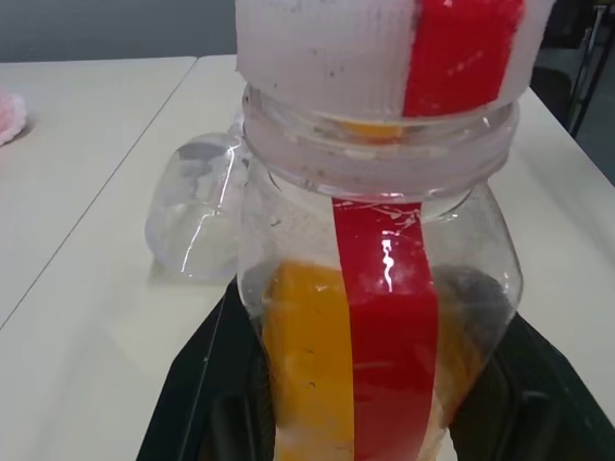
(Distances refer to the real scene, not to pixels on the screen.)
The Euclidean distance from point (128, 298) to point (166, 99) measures 305 millimetres.
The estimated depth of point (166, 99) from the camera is 498 millimetres.
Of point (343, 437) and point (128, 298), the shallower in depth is point (343, 437).
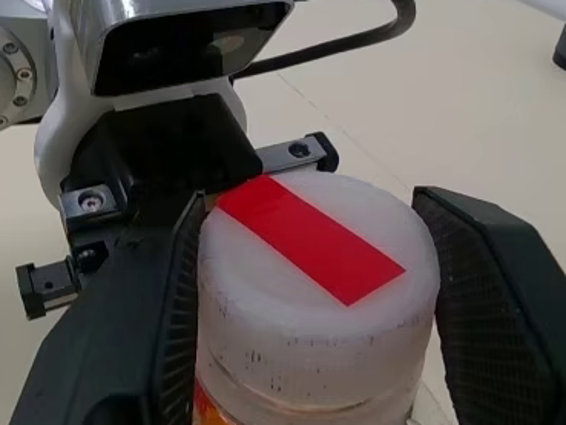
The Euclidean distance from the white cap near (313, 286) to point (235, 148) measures 85 millimetres.
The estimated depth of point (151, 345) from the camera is 64 millimetres.
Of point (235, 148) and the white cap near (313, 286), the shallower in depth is the white cap near (313, 286).
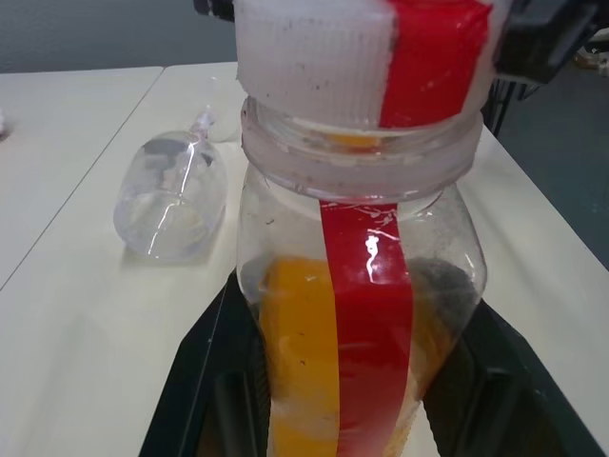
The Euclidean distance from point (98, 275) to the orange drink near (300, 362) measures 248 millimetres.
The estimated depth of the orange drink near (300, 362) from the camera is 63 millimetres.
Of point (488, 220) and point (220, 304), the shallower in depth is point (220, 304).
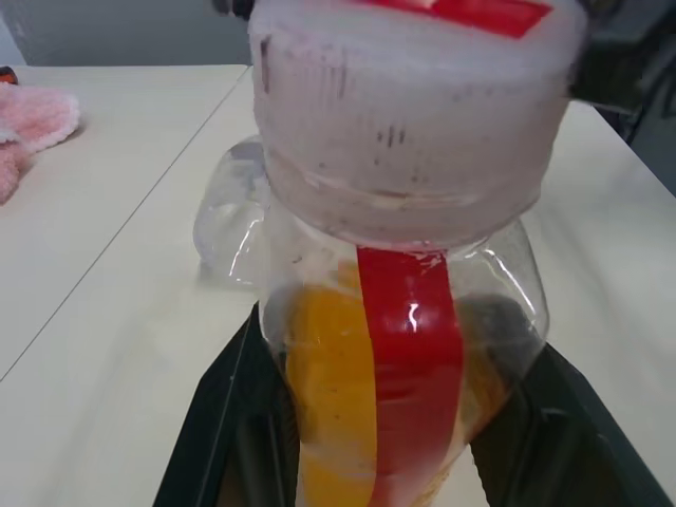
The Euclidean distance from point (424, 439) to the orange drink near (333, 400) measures 16 millimetres.
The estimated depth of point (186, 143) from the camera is 415 millimetres.
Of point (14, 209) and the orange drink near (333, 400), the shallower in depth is the orange drink near (333, 400).
